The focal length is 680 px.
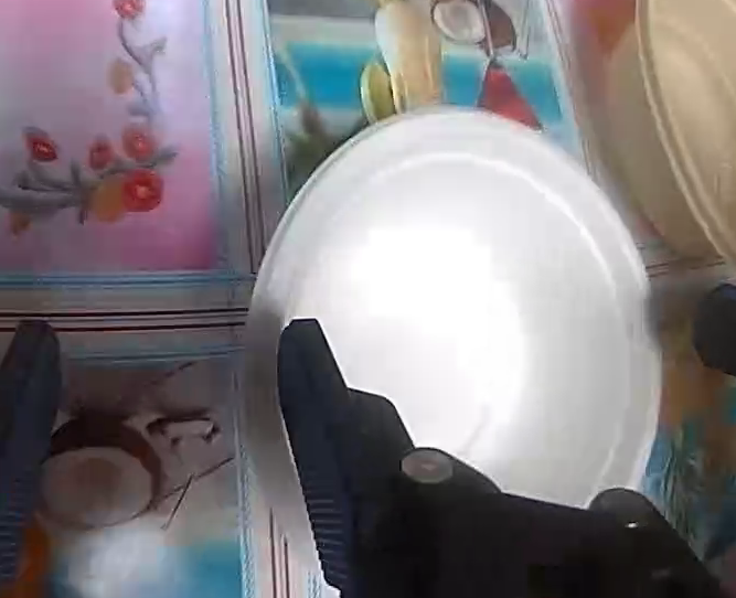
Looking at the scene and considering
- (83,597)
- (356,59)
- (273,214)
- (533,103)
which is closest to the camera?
(83,597)

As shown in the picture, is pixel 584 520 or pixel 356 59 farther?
pixel 356 59

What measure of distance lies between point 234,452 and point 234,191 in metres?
0.074

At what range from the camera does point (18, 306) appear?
155 mm

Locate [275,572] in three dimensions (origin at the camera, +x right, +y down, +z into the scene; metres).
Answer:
(-0.021, 0.077, 0.180)

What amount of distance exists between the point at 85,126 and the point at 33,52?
0.090 feet

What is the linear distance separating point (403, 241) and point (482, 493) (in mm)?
107

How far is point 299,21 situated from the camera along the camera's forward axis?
20.7cm

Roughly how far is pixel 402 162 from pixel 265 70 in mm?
63

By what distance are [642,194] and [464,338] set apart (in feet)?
0.376

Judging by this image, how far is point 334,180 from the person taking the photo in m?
0.153

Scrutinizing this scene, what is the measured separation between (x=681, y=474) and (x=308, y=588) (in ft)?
0.582

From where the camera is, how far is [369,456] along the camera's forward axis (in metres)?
0.092

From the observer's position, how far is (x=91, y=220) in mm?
167

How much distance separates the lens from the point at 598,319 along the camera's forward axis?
7.96 inches

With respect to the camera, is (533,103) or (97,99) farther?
(533,103)

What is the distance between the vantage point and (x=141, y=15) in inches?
7.11

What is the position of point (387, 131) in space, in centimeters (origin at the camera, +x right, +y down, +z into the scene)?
(0.5, -4.0, 16.2)

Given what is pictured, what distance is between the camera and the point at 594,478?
0.194 metres

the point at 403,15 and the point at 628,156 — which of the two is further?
the point at 628,156

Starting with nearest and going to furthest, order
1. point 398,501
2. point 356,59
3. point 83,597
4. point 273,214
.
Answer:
point 398,501 → point 83,597 → point 273,214 → point 356,59

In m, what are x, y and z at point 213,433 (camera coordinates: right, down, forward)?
(-0.040, 0.037, 0.177)

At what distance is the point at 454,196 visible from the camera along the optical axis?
182mm
